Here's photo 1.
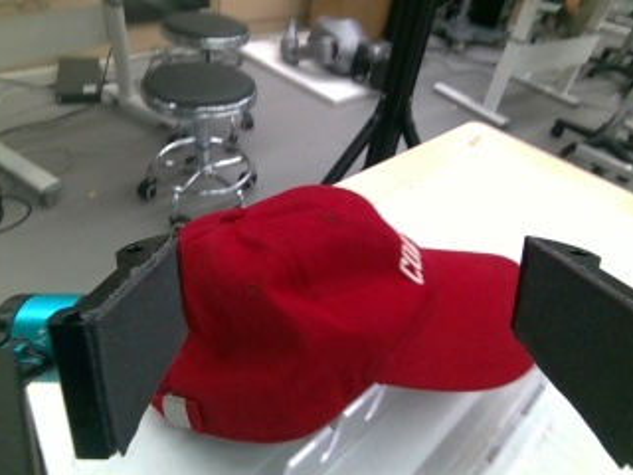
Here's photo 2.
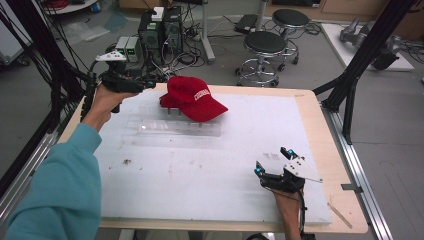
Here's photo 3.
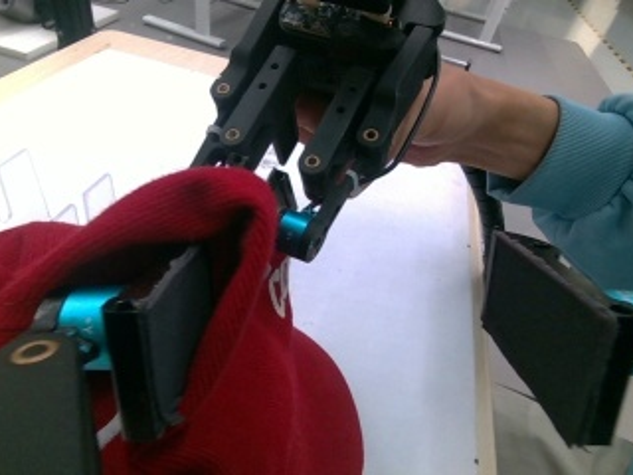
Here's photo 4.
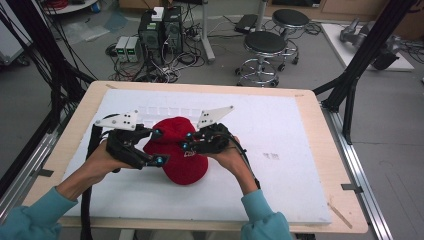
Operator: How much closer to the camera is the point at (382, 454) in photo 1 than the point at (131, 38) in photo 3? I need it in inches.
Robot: 15 inches
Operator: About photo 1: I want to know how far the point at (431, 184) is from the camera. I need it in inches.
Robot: 21 inches
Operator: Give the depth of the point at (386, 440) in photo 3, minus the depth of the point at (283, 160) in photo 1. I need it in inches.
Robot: -58 inches
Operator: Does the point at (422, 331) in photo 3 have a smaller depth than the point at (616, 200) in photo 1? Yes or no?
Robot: Yes
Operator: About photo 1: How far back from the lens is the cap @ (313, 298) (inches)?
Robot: 9 inches
